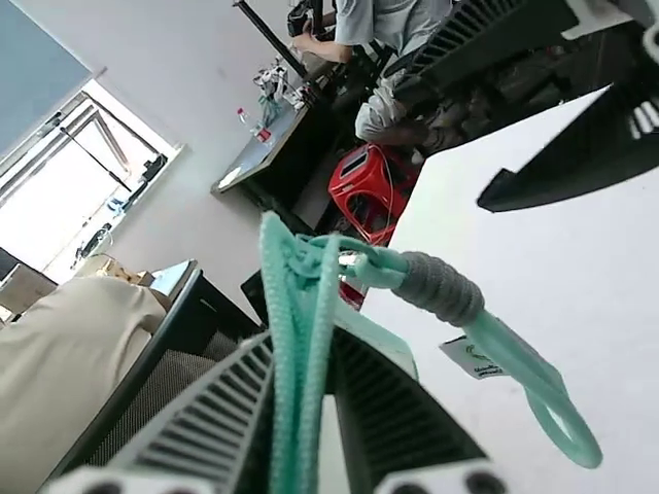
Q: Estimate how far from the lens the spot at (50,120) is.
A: 2.45 m
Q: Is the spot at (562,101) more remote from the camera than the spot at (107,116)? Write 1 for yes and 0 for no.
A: 0
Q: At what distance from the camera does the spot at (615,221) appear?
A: 0.50 m
